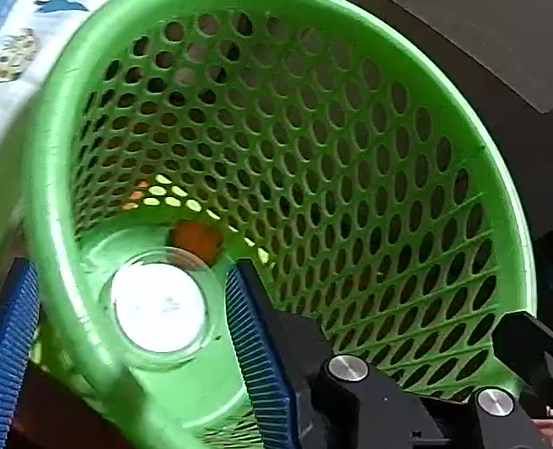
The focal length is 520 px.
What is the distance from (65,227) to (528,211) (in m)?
0.961

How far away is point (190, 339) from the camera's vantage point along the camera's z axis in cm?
41.2

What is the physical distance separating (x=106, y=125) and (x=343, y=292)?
220 mm

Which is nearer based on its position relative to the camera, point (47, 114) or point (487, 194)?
point (47, 114)

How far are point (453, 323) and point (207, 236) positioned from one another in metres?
0.229

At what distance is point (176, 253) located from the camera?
0.432 m

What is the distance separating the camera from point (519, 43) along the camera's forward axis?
598 millimetres

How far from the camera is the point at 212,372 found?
414mm

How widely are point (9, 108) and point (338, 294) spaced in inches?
10.74

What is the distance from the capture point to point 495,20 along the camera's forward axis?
57.9 centimetres

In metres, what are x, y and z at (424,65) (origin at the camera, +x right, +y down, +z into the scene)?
(0.095, -0.092, 0.302)

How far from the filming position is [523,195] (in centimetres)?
89.3

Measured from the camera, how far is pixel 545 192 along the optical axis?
0.882 meters

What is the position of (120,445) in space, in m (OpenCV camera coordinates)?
(-0.127, 0.204, 0.426)

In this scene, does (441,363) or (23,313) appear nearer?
(23,313)

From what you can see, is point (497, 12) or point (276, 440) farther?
point (497, 12)

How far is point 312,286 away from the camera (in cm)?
42.1

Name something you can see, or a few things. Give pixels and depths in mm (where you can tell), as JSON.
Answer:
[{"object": "clear lid", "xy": [158, 311]}, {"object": "green basket", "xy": [297, 108], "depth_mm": 345}]
